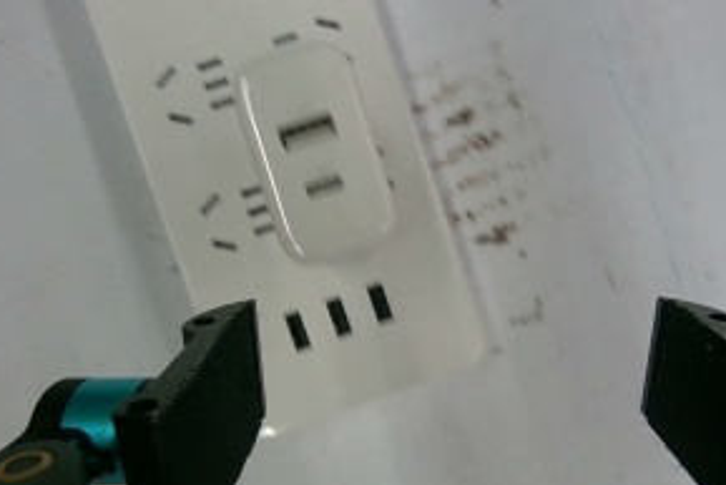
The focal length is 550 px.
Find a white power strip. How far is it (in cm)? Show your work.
Location: (270, 71)
Endpoints: (167, 221), (416, 134)
Size in pixels = sqrt((416 - 167)^2 + (221 - 134)^2) = 264 px
Real size ≈ 8.4 cm
Depth = focal length * real size / size in pixels = 550 * 8.4 / 264 = 17.5 cm
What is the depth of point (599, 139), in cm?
20.6
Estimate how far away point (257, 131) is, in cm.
17.3
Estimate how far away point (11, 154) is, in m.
0.20
